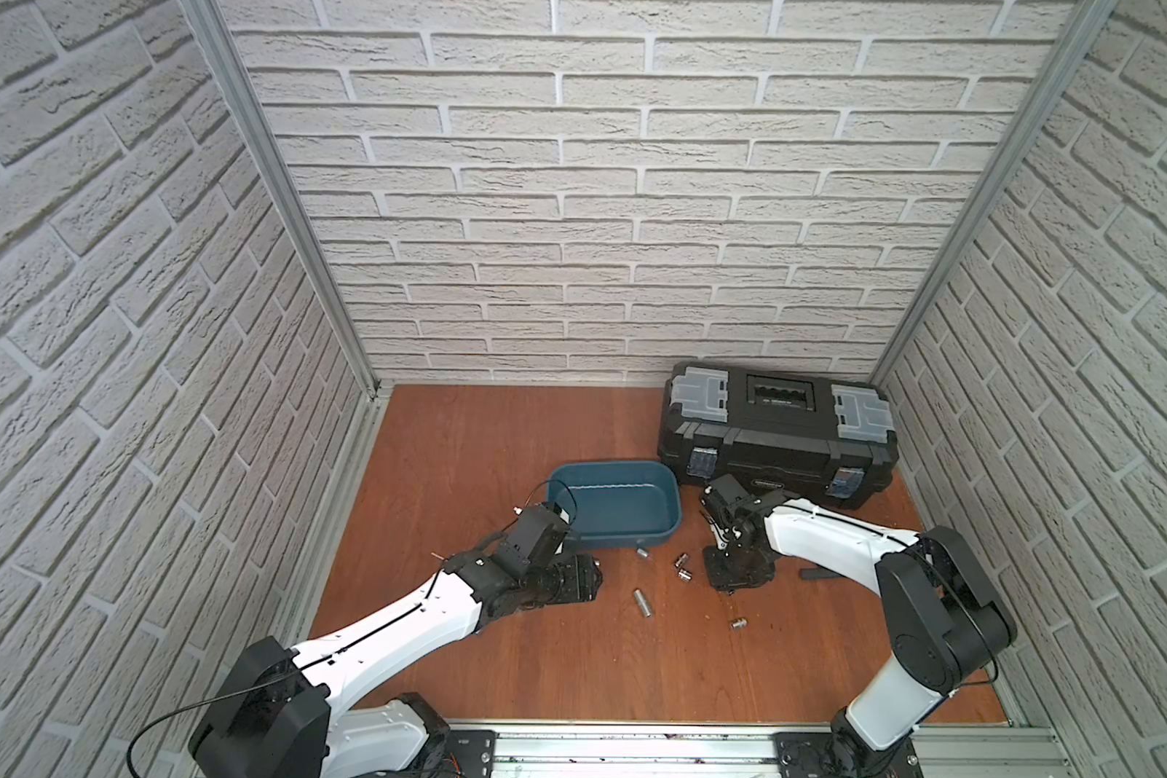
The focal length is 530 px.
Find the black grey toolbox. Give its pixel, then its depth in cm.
(817, 439), 91.6 cm
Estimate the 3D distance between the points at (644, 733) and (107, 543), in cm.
73.0
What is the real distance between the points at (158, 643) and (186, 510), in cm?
16.8
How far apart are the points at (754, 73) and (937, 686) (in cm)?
82.2
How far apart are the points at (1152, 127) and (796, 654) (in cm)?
83.7
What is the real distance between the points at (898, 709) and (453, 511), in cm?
76.8
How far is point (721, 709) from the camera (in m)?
0.81
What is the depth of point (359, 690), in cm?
46.3
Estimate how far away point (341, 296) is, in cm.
107.6
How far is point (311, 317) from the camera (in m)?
1.02
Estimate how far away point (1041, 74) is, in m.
0.77
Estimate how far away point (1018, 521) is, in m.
0.84
